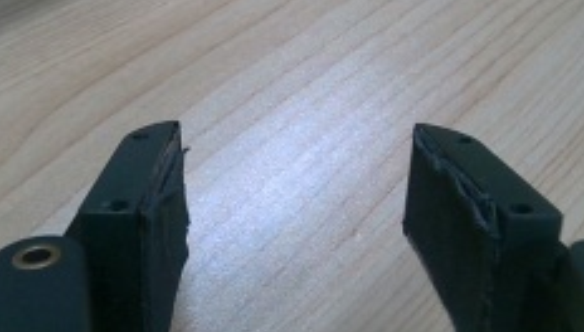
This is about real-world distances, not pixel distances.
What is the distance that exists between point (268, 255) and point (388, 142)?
4.8 cm

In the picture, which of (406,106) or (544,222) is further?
(406,106)

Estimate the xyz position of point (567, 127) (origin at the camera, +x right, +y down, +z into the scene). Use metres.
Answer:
(0.081, -0.012, 0.166)

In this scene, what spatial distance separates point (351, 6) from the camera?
17.7 centimetres

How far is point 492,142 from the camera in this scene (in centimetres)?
15.9

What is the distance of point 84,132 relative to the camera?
0.137 m

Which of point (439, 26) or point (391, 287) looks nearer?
point (391, 287)

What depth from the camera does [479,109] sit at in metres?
0.164

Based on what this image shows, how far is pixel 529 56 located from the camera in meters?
0.179

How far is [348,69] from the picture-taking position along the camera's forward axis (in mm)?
163

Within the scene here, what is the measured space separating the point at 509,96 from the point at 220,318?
109 mm

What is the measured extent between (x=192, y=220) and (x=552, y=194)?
0.098 meters

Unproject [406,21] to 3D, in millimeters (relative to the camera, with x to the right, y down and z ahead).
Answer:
(36, -46, 178)

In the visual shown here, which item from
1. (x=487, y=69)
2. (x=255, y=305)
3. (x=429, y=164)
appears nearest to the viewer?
(x=429, y=164)

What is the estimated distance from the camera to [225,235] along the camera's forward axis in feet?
0.425

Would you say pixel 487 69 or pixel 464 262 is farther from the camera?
pixel 487 69

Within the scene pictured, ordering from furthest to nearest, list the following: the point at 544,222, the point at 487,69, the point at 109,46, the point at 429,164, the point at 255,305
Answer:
the point at 487,69 > the point at 109,46 > the point at 255,305 > the point at 429,164 > the point at 544,222

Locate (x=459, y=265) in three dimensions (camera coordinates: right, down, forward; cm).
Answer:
(2.6, 1.6, 8.8)

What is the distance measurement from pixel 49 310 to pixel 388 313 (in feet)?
0.277

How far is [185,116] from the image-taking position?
0.145 metres

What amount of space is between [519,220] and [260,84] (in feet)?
0.308

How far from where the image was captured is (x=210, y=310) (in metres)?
0.120

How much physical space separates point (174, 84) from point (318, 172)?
0.046m
